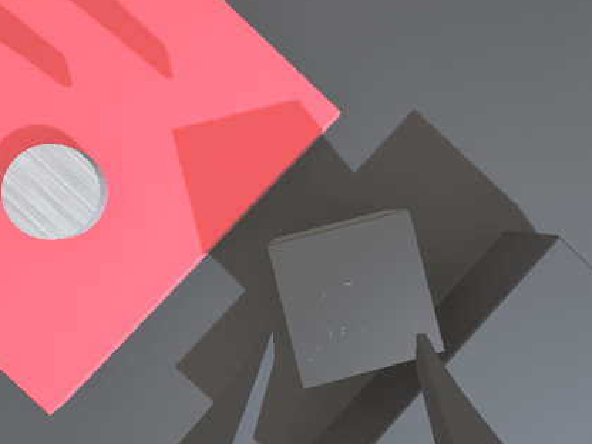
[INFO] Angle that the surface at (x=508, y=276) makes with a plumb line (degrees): 0
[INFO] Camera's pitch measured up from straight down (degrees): 2
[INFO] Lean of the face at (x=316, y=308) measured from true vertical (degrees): 90
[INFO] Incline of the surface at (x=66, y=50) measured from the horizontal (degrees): 0
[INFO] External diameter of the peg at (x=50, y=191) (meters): 0.04
